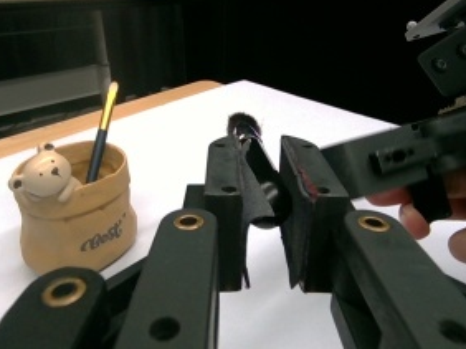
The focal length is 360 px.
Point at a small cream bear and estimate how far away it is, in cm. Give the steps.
Pixel: (45, 179)
Edge pixels: (26, 162), (66, 197)
Span in the image = √((66 - 26)² + (197 - 162)²) = 53 px
Real span ≈ 3.1 cm
Depth = focal length · real span / span in the image = 360 · 3.1 / 53 = 21.1 cm
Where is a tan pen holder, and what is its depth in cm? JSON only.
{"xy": [76, 214], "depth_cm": 23.3}
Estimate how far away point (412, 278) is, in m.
0.055
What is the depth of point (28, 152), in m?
0.425
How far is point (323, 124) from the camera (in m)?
0.511
